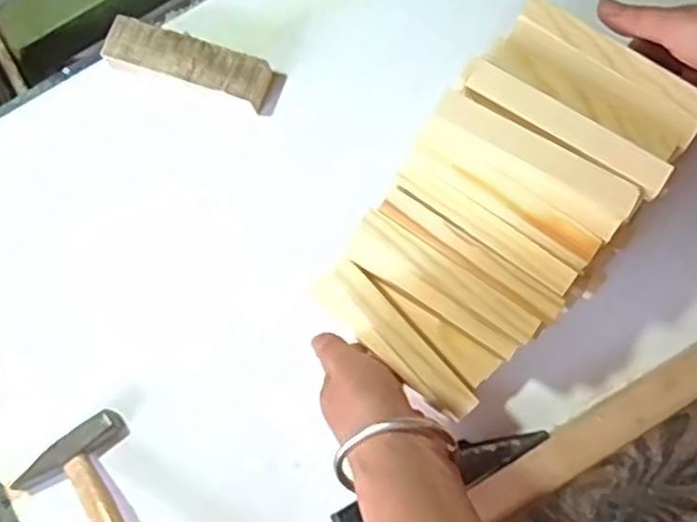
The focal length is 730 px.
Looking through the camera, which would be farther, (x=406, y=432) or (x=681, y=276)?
(x=681, y=276)

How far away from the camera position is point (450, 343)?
54.0 centimetres

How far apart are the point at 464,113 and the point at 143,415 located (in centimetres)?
35.6

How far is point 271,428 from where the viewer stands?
598 mm

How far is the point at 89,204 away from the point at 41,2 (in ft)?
0.816

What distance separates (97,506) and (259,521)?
4.86 inches

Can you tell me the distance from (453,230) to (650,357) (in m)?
0.205

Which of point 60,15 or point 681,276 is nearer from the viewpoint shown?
point 681,276

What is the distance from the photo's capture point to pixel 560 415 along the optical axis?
0.570m

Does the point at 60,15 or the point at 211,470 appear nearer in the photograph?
the point at 211,470

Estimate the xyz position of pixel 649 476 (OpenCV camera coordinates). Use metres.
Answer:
(0.212, 0.151, 0.510)

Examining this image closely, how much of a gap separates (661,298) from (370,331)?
0.790ft

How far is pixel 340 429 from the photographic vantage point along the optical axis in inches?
16.57

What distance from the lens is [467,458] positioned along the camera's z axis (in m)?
0.536

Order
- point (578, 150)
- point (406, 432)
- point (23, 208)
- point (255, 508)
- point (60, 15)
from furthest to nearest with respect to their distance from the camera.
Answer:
1. point (60, 15)
2. point (23, 208)
3. point (255, 508)
4. point (578, 150)
5. point (406, 432)

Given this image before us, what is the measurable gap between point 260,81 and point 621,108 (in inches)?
11.52

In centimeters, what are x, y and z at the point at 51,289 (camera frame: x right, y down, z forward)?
(-26.5, 2.5, 65.1)

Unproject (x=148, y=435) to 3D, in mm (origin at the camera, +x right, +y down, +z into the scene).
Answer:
(-163, 142, 596)

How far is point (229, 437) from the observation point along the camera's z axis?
59.8 cm

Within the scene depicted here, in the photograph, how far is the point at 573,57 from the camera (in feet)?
1.621

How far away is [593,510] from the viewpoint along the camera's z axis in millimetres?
509

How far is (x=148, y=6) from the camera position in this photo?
780mm

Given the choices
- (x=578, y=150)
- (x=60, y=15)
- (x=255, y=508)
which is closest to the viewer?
(x=578, y=150)
